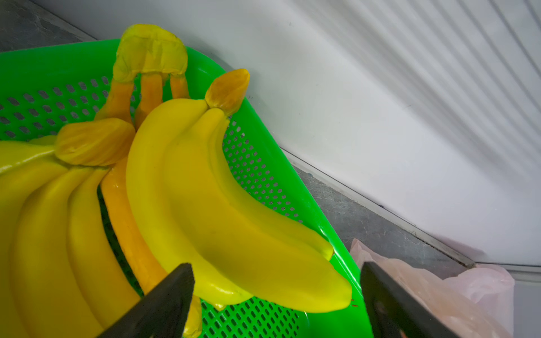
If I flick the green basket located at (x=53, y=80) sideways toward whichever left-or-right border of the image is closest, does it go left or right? left
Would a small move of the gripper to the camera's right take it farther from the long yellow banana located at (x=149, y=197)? yes
